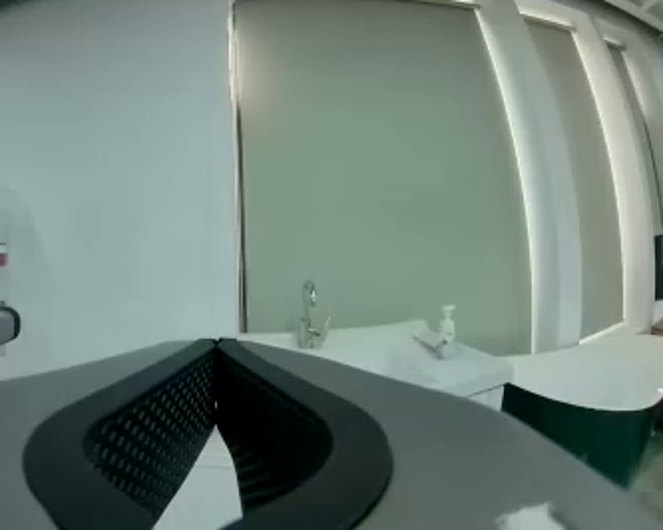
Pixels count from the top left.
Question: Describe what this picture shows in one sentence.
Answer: Behind a dark gripper with perforated fingers, a metal faucet and a white pump bottle stand on a white counter in front of windows with closed pale blinds.

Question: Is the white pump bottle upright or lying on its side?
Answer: upright

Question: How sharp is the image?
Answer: The image is rather soft and a little blurry, with little fine detail.

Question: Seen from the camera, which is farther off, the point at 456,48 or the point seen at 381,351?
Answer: the point at 456,48

